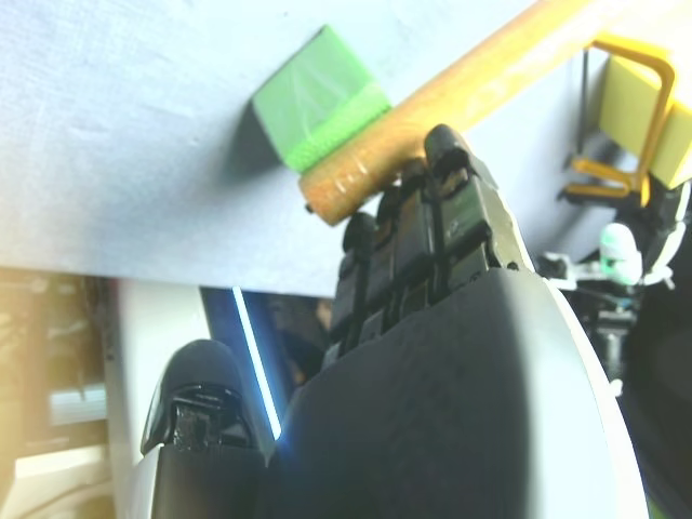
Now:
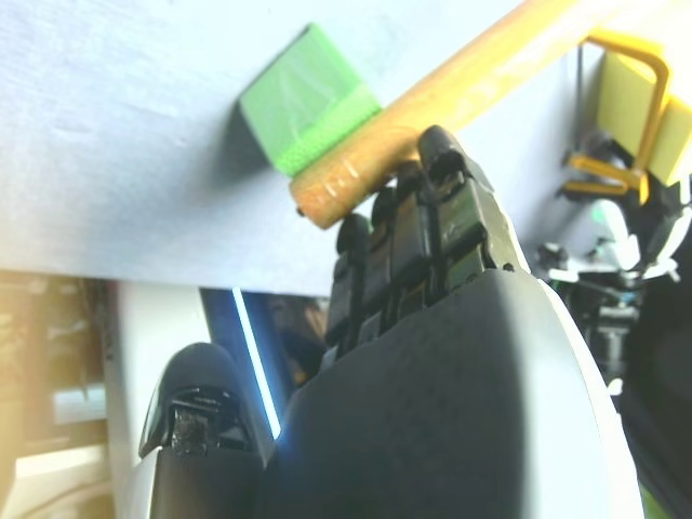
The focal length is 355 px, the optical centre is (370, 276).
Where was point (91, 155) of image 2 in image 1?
[105, 153]
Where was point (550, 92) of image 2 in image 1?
[555, 96]
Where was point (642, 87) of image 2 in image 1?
[647, 91]
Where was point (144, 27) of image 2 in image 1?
[163, 28]
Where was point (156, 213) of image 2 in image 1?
[166, 212]
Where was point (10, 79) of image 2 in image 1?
[29, 77]
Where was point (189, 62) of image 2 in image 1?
[206, 63]
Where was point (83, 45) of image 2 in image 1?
[103, 45]
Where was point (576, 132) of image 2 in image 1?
[579, 135]
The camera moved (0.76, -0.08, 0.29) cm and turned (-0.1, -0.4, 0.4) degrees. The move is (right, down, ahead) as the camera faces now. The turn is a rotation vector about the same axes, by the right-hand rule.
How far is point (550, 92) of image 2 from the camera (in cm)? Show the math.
Same point in image 1: (555, 96)
Lens distortion: small
Without the rotation = (555, 96) rotated by (0.1, 0.4, -0.4) degrees = (557, 93)
Parallax in x = 557 - 550 = 7 px, too small to triangulate
Depth by eye ≈ 30.9 cm
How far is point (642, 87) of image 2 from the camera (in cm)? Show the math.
Same point in image 1: (647, 91)
Lens distortion: small
Without the rotation = (647, 91) rotated by (0.1, 0.4, -0.4) degrees = (650, 87)
Parallax in x = 650 - 642 = 8 px, too small to triangulate
Depth by eye ≈ 28.7 cm
